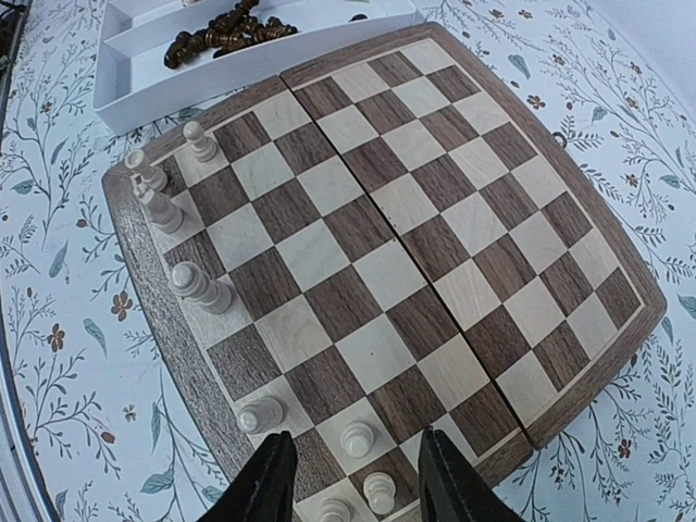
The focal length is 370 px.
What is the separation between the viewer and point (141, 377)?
0.642ft

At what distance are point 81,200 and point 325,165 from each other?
19.4 centimetres

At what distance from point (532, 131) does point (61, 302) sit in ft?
1.161

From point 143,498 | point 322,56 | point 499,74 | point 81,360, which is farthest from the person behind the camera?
point 499,74

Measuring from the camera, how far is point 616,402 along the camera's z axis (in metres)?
0.194

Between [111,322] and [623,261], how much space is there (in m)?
0.338

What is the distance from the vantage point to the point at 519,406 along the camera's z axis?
0.172 m

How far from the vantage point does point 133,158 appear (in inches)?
7.17

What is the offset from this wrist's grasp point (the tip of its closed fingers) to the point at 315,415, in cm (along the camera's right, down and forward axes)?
(-1.8, 2.5, 7.7)

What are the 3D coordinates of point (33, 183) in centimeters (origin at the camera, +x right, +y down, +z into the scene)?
(-27.6, -6.6, 23.7)

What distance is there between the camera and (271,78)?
234 millimetres

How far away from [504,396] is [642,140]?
28.3 centimetres

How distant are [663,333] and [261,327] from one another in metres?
0.287

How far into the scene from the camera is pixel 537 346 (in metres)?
0.182

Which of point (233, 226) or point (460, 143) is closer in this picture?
point (233, 226)

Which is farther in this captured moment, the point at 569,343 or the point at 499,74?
the point at 499,74

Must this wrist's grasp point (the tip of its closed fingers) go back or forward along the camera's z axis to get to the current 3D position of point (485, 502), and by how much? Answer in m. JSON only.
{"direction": "back", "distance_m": 0.036}

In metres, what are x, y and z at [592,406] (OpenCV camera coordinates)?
(0.159, 0.097, 0.194)

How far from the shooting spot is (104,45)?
24.7 cm

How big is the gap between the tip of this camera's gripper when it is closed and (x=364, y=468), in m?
0.086

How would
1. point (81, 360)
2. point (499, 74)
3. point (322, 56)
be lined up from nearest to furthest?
point (81, 360) → point (322, 56) → point (499, 74)

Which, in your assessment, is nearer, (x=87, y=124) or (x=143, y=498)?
(x=143, y=498)

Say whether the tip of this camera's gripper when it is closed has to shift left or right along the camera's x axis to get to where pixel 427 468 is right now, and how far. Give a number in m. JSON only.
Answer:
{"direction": "right", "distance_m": 0.020}

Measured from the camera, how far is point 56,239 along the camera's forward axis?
222 mm

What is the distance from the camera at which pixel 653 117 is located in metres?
0.275

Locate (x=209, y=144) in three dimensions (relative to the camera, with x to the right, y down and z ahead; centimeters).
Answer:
(-8.5, -6.9, 20.7)

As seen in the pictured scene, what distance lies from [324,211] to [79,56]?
0.349 meters
